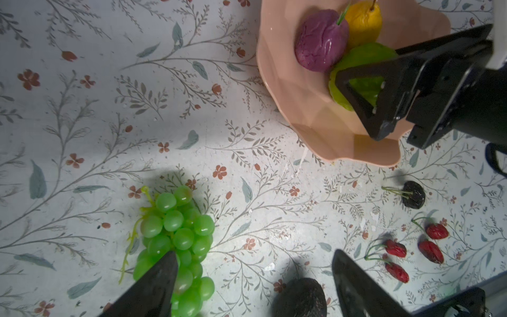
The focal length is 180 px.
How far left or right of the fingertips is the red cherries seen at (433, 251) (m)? 0.300 meters to the right to line up with the red cherries seen at (433, 251).
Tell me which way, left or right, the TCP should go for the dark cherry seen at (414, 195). Right for the dark cherry seen at (414, 195).
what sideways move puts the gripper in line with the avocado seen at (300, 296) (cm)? I'd say 5.8 centimeters to the right.
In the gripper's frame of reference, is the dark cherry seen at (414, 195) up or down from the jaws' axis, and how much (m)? The TCP, moving up or down in the gripper's own frame to center on the dark cherry seen at (414, 195), needs to go 0.077 meters down.
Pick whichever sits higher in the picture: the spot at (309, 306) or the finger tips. In the picture, the finger tips appear higher than the spot at (309, 306).
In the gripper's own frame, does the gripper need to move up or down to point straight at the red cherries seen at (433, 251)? In the gripper's own frame, the vertical direction toward the red cherries seen at (433, 251) is down.
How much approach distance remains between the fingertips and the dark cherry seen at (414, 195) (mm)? Still 151 millimeters.
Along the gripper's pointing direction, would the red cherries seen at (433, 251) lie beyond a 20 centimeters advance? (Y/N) N
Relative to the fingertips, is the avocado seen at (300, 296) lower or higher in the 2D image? The avocado seen at (300, 296) is lower in the 2D image.
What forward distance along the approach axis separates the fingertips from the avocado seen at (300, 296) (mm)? That'd be 61 millimeters.
